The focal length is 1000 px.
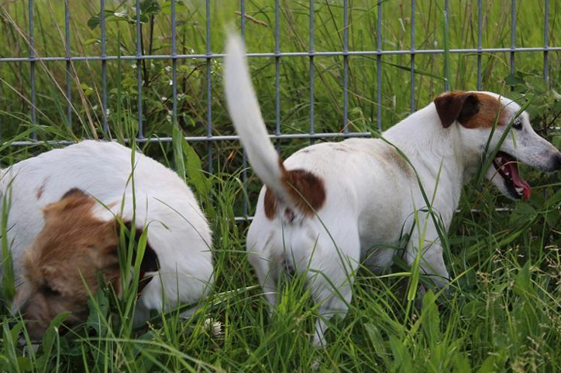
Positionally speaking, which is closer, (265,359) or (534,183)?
(265,359)

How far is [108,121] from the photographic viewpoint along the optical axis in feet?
13.9

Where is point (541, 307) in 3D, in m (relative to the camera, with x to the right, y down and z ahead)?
(0.74, 0.34, 2.83)

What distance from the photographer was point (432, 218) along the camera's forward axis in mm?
3320

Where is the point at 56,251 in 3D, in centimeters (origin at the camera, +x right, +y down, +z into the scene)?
(-62, 18, 273)

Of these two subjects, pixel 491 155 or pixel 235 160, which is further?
pixel 235 160

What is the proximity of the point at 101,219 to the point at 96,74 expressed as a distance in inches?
82.2

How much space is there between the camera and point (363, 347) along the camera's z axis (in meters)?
3.04

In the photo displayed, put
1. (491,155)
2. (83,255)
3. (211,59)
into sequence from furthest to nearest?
(211,59), (491,155), (83,255)

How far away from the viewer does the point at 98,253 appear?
8.98ft

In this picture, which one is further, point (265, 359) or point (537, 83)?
point (537, 83)

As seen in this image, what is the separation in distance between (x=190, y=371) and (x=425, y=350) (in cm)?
63

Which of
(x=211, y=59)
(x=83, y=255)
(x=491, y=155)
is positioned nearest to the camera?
(x=83, y=255)

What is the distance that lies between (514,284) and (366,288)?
0.59 m

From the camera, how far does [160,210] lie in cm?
301

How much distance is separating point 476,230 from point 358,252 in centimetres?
88

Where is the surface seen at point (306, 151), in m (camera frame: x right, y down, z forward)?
(0.09, -0.12, 3.32)

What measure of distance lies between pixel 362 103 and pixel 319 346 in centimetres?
173

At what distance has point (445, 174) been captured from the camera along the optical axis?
11.7ft

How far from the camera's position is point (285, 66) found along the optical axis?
187 inches

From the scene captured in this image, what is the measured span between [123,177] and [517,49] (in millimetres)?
1792

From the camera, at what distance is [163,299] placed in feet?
9.51

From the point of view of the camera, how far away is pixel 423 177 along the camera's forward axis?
3.49 metres
